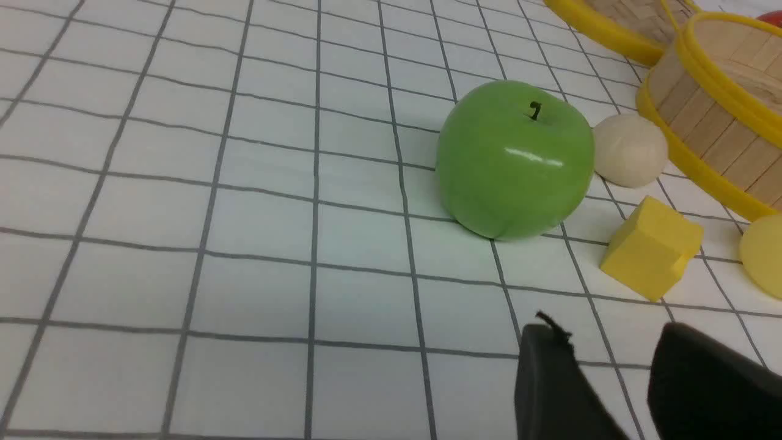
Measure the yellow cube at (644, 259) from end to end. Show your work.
Actual size ≈ 4.7 cm
Opposite edges: (628, 286), (676, 211)
Size in pixels = sqrt((676 - 628)^2 + (286 - 211)^2) = 89 px
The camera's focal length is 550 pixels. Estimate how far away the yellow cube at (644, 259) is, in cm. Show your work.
Depth = focal length * actual size / size in pixels = 550 * 4.7 / 89 = 29.0 cm
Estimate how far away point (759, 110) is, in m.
0.355
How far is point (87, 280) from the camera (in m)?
0.202
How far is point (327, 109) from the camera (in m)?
0.322
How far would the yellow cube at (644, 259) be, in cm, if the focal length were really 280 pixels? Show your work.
Depth = focal length * actual size / size in pixels = 280 * 4.7 / 89 = 14.8 cm
